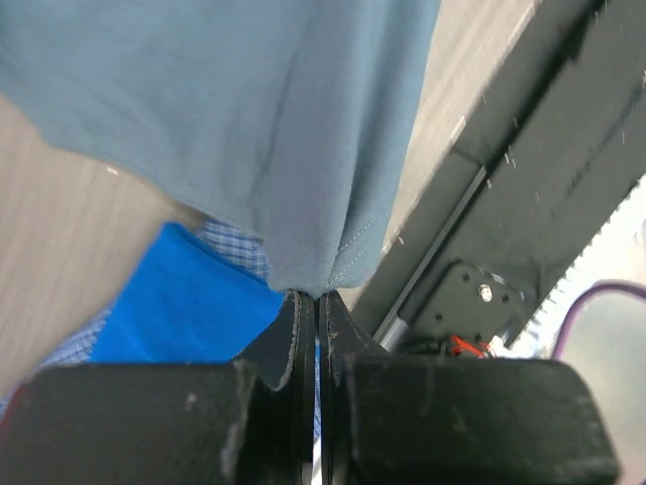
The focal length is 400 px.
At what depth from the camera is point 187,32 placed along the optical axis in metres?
0.267

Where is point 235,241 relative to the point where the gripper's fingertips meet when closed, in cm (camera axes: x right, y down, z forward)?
(-6.1, -2.0, 13.9)

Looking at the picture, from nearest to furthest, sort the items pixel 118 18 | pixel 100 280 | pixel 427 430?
pixel 427 430 < pixel 118 18 < pixel 100 280

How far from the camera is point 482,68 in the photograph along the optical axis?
281 mm

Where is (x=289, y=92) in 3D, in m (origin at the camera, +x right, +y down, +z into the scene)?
(-0.024, -0.105, 0.273)

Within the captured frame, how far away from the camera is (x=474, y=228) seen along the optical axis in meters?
0.316

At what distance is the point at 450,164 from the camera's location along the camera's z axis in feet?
1.026

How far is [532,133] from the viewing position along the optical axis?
295 mm

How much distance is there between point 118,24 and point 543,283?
0.373m

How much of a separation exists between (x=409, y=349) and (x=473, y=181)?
14.6 cm

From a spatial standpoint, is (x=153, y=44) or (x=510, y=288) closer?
(x=153, y=44)

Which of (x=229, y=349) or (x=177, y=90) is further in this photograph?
(x=229, y=349)

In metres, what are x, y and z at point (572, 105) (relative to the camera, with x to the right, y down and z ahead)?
(0.183, -0.102, 0.288)

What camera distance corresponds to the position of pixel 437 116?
290 millimetres

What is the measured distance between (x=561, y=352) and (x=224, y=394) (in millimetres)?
363

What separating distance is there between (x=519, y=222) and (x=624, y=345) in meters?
0.162

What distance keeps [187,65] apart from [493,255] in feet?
0.891

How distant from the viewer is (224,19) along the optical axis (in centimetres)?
26.4

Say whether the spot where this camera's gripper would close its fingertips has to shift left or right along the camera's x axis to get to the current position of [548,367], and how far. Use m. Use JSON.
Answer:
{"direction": "right", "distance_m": 0.023}

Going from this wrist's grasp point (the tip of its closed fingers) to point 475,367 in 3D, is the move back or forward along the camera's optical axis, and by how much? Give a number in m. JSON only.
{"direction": "back", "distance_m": 0.115}

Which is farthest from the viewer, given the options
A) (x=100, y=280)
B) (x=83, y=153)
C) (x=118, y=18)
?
(x=100, y=280)

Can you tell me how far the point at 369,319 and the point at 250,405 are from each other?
1.050ft

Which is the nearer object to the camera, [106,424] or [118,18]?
[106,424]

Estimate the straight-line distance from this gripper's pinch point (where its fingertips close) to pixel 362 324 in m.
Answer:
0.211

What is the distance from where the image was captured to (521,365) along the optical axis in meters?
0.034

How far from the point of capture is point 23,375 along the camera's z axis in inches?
13.78

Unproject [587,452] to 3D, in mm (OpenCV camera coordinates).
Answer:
(20, 16, 30)
